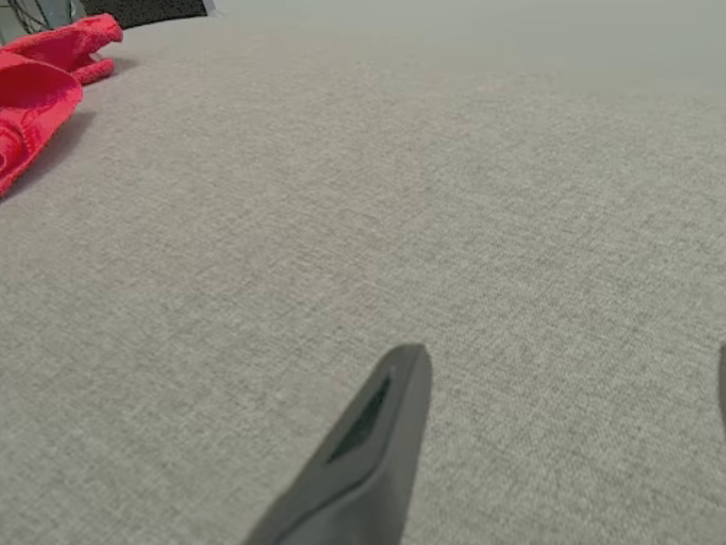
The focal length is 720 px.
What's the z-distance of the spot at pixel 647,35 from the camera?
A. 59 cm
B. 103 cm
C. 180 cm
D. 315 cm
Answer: A
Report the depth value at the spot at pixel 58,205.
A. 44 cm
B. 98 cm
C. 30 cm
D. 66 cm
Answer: C
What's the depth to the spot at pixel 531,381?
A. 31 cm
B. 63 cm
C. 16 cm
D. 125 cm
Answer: C
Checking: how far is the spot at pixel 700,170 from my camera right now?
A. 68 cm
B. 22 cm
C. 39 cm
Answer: B
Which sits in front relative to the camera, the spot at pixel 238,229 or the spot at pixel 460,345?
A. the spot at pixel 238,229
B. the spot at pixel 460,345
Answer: B
